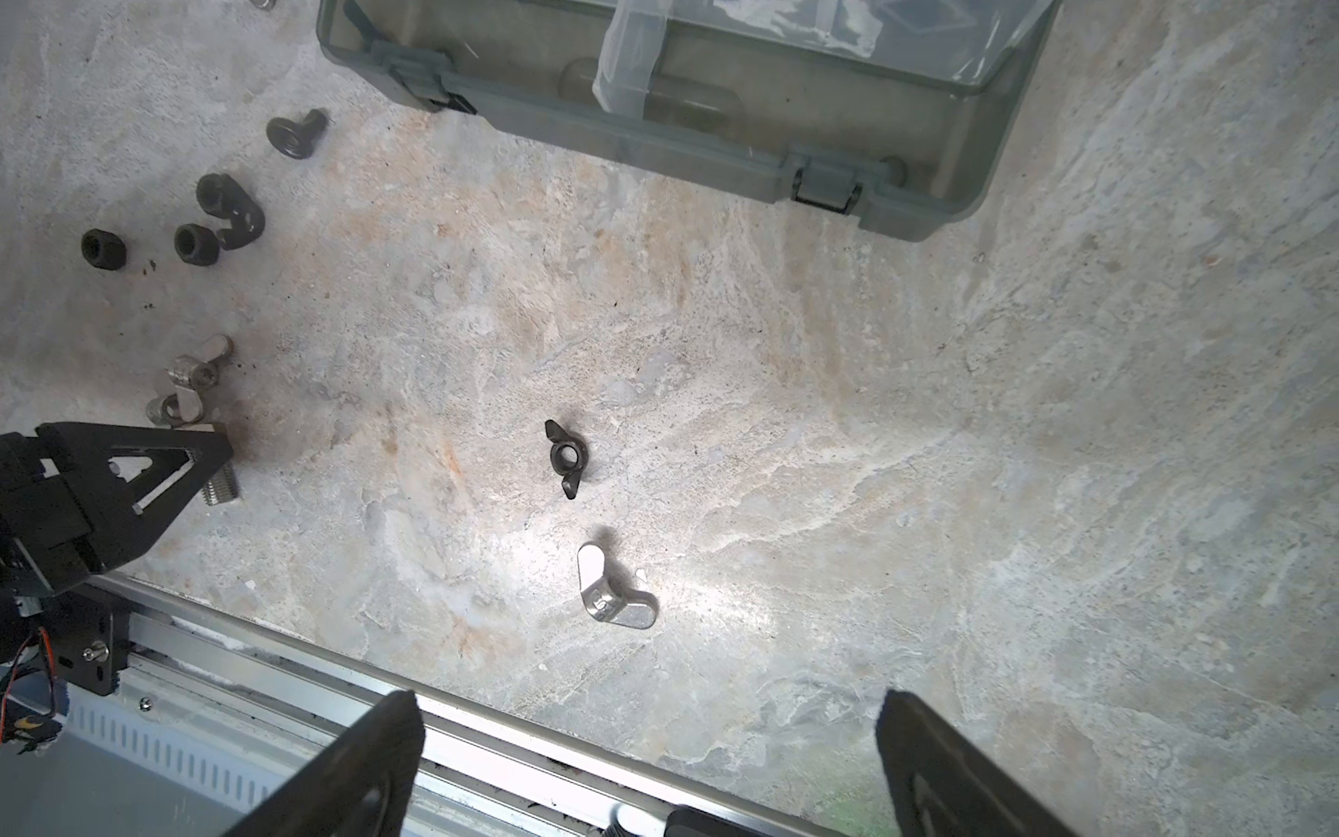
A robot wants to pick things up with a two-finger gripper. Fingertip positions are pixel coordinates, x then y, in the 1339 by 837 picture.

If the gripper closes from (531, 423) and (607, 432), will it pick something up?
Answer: Yes

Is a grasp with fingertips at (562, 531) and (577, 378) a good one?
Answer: Yes

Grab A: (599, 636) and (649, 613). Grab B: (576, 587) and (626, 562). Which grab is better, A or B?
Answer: B

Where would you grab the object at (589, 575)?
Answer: [[584, 615], [635, 569]]

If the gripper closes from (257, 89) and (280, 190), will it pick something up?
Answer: No

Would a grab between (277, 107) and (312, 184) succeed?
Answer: Yes

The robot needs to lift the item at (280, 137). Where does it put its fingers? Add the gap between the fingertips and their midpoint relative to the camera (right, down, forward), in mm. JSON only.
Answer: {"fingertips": [[280, 112], [320, 164]], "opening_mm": 39, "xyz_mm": [-204, -173, 277]}

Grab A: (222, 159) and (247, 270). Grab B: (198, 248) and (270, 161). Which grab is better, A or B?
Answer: A

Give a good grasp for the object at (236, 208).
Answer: [[200, 158], [266, 266]]

